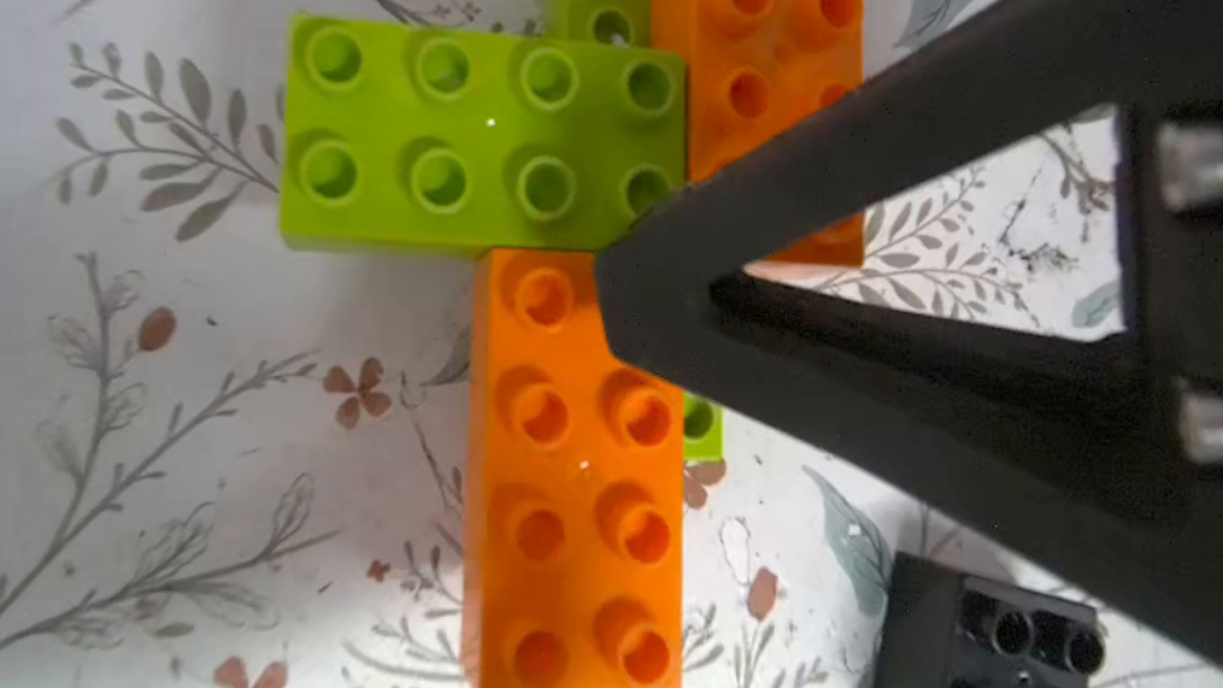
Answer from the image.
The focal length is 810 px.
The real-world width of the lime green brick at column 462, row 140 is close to 3 cm.
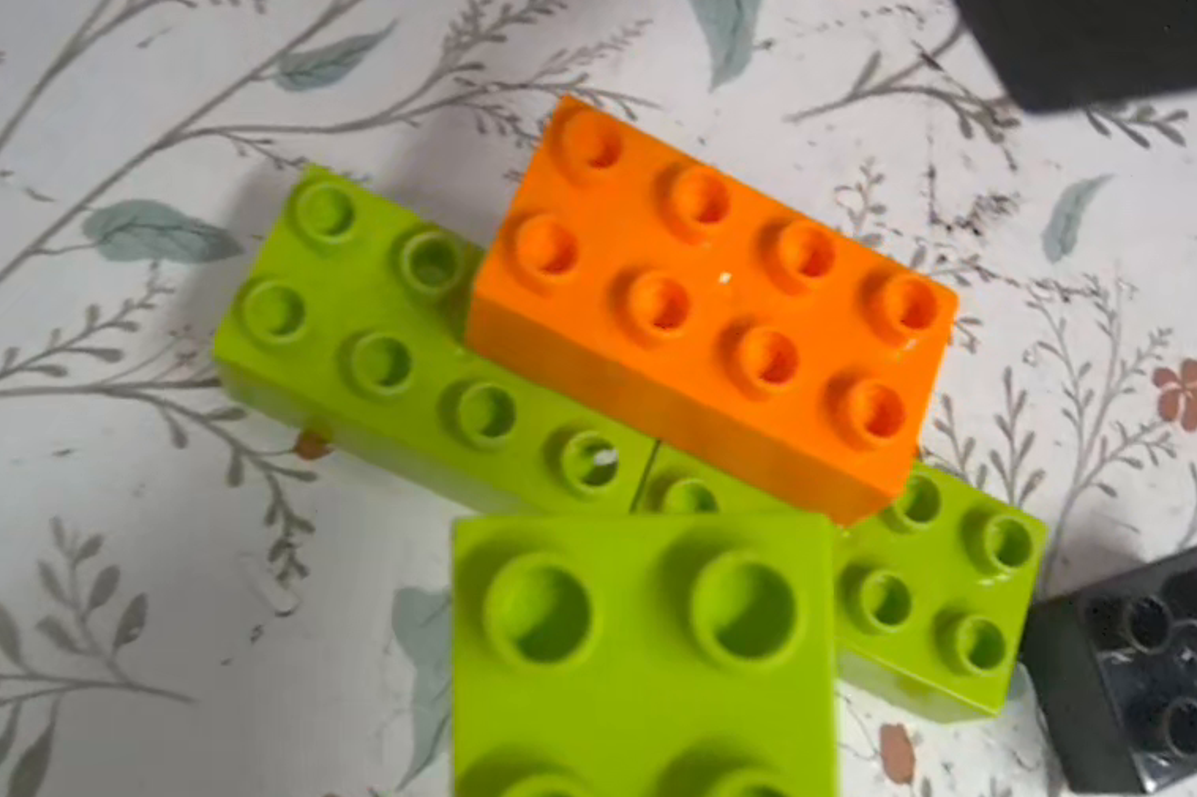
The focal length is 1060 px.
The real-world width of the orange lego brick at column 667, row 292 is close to 4 cm.
